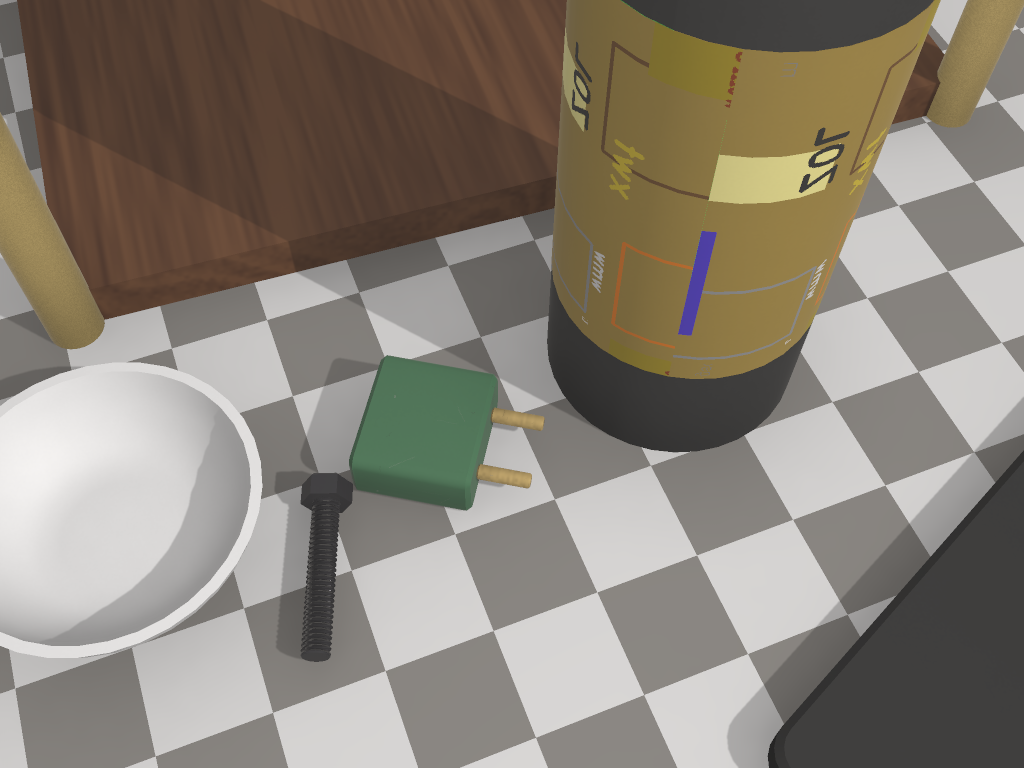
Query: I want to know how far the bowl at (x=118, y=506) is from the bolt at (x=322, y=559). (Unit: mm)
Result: 63 millimetres
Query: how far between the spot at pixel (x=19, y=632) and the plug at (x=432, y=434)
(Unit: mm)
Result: 116 millimetres
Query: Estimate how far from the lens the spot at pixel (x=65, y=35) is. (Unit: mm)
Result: 404 millimetres
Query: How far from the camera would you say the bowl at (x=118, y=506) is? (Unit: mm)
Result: 318 millimetres
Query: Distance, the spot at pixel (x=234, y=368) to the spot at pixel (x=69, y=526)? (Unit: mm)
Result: 67 millimetres
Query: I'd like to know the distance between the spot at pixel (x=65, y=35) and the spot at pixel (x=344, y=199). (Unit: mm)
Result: 131 millimetres
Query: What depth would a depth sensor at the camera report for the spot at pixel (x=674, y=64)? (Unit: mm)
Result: 215 millimetres
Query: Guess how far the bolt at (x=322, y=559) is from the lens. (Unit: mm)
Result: 303 millimetres
